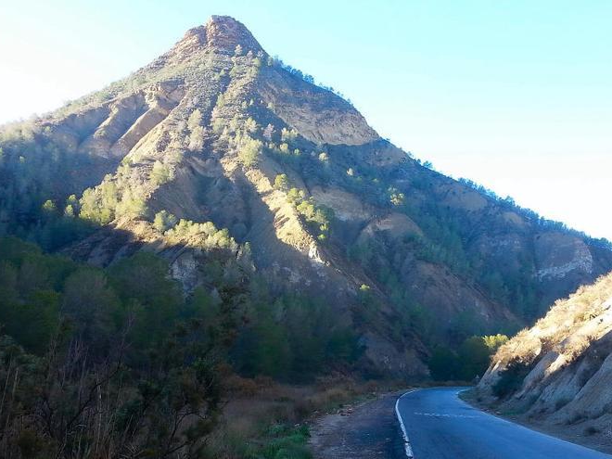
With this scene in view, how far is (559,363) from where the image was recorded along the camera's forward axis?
82.0 feet

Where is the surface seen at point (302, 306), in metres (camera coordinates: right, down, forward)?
(-0.36, 8.91, 62.55)

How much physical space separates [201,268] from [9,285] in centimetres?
2084

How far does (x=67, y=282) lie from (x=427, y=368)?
4939 cm

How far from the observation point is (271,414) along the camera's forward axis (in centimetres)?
2164

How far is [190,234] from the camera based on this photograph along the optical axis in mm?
63503

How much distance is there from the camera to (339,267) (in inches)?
2960

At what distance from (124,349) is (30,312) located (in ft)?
89.8

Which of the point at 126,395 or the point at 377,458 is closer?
the point at 126,395

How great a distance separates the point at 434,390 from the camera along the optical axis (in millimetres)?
48593

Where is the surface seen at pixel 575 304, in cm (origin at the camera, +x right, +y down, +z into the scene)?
(1690, 472, 3334)

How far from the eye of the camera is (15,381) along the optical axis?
4.88 metres

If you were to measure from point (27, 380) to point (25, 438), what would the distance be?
97 centimetres

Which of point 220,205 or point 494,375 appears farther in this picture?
point 220,205

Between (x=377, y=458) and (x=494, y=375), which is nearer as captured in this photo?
(x=377, y=458)

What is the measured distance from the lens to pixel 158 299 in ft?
140

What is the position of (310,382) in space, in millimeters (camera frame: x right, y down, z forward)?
(436, 15374, 54297)

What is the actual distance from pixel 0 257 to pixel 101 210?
81.0 ft

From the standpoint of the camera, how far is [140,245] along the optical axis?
206ft

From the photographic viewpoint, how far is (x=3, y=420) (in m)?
5.12

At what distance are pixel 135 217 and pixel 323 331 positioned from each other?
27.2m

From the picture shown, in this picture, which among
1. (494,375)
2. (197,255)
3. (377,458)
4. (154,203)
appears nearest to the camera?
(377,458)

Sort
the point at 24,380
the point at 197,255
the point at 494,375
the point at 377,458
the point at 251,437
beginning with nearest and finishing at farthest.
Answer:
the point at 24,380 → the point at 377,458 → the point at 251,437 → the point at 494,375 → the point at 197,255
